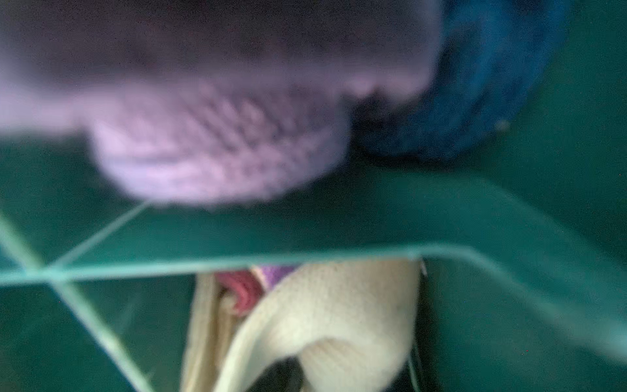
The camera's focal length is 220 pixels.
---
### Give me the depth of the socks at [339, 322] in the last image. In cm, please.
~4.8 centimeters.

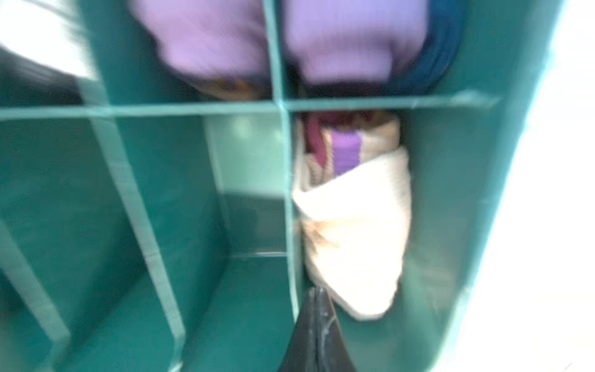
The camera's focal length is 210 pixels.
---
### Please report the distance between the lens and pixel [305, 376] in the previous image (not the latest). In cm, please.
~5.6 centimeters.

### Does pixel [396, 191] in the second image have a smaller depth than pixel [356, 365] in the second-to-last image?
No.

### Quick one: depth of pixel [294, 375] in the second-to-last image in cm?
~5.9 centimeters.

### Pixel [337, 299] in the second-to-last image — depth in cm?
~4.8 centimeters.

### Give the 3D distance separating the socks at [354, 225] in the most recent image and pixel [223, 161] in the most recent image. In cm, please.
~9.7 centimeters.

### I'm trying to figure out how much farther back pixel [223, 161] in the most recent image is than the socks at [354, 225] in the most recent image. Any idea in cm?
~4.8 centimeters.

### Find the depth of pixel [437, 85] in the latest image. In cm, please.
~7.9 centimeters.

